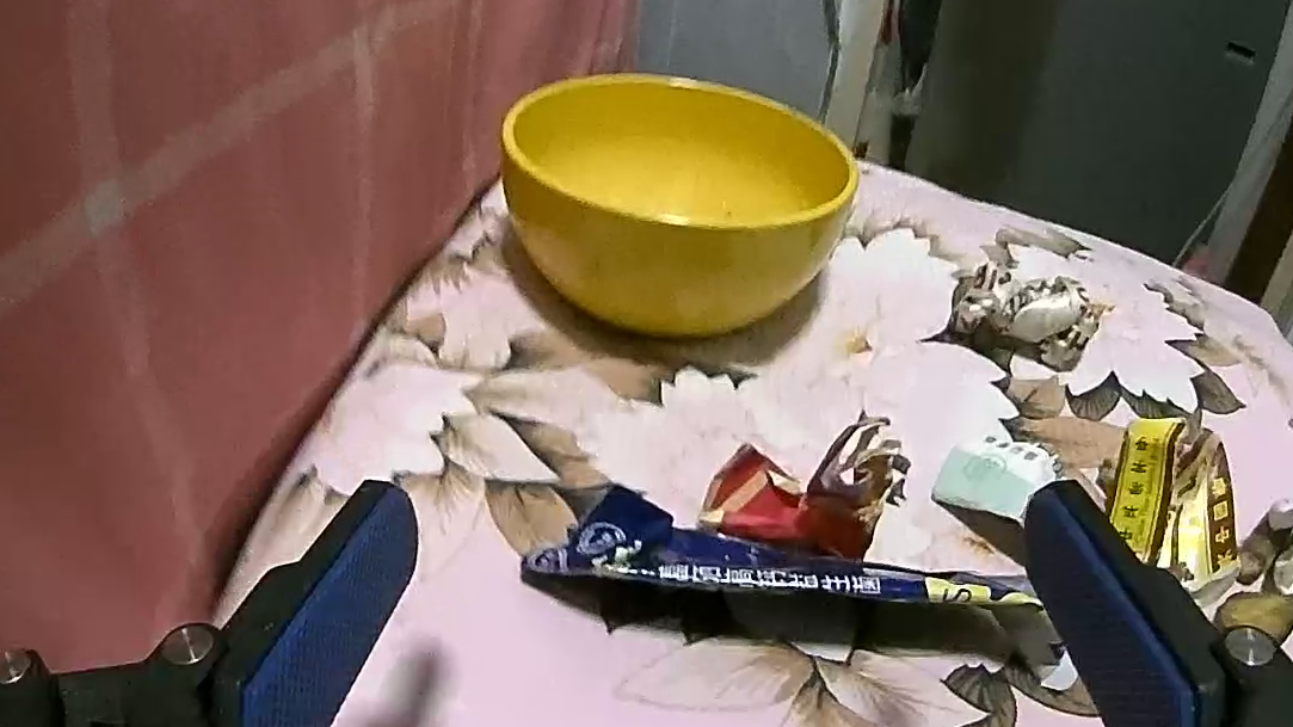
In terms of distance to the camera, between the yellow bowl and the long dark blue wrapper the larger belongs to the yellow bowl.
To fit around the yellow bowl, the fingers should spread 118 millimetres.
